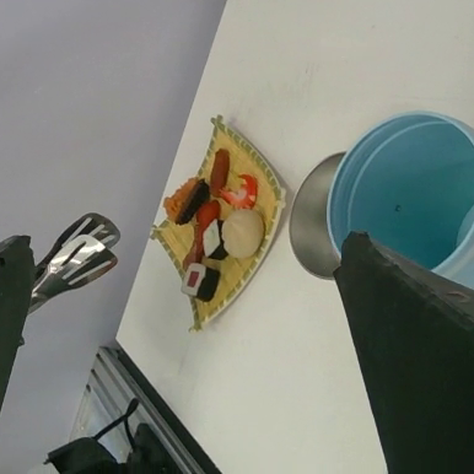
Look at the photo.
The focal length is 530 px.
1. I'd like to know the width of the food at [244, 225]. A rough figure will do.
Best guess: 5 centimeters.
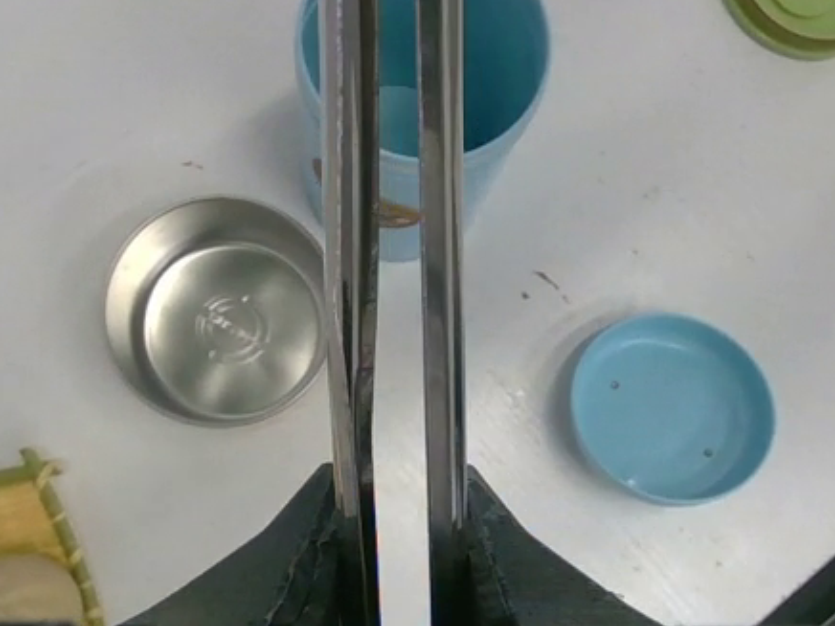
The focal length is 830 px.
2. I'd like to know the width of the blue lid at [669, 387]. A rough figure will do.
Best guess: 11 centimeters.
